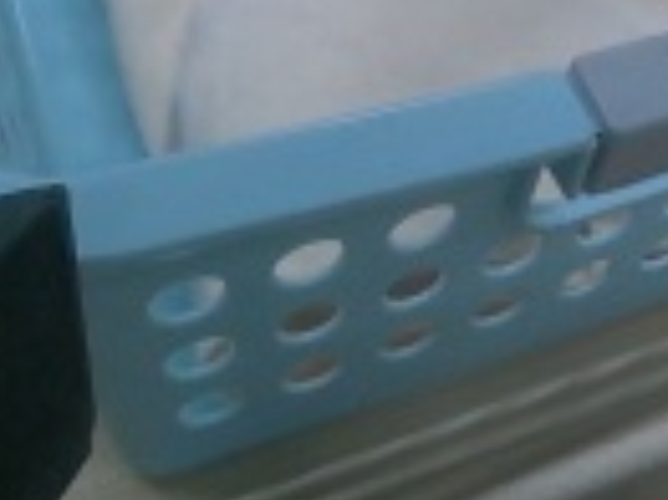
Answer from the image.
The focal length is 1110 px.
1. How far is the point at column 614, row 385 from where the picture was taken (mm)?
About 190mm.
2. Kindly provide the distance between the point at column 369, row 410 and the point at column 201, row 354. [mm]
My estimate is 42mm.
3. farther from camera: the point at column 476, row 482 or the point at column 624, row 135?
It would be the point at column 476, row 482.
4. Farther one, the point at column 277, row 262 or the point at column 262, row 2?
The point at column 262, row 2 is farther.
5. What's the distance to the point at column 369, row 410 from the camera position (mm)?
The camera is 189mm from the point at column 369, row 410.
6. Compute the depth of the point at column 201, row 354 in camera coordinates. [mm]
Estimated at 157mm.
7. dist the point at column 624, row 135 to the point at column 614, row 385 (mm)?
The distance is about 85mm.
